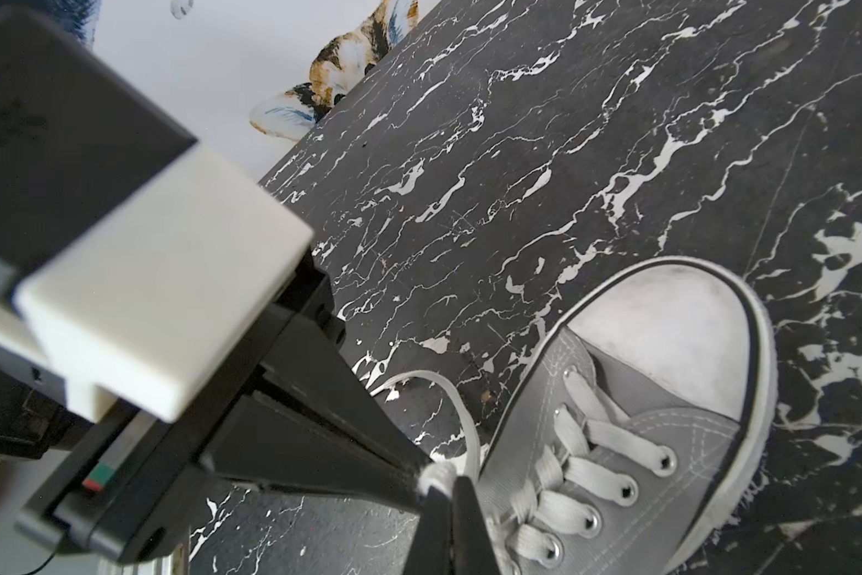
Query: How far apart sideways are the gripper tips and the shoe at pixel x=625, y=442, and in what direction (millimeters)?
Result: right 56
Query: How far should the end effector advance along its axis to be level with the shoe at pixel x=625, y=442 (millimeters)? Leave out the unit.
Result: 32
